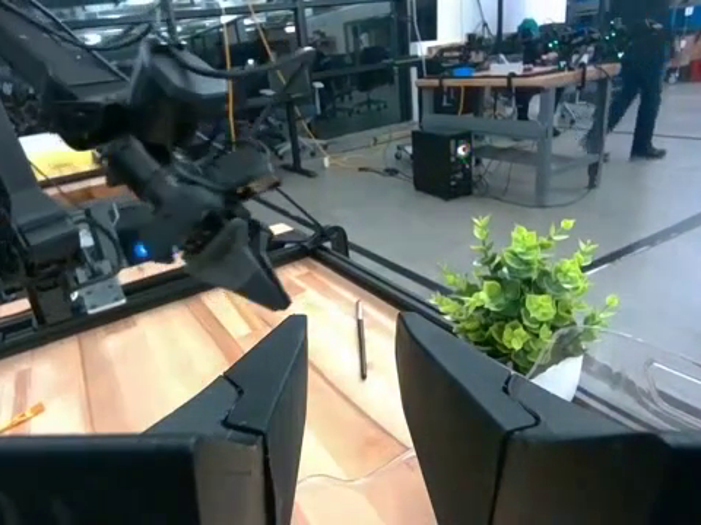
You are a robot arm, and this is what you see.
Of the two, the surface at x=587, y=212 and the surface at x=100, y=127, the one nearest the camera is the surface at x=100, y=127.
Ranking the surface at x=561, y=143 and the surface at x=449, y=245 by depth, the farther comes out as the surface at x=561, y=143.
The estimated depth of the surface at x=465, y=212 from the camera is 3.29 meters.
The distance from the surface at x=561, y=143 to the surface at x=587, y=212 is 0.90 meters.
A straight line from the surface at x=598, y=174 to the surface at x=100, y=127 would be 3.72 meters long.
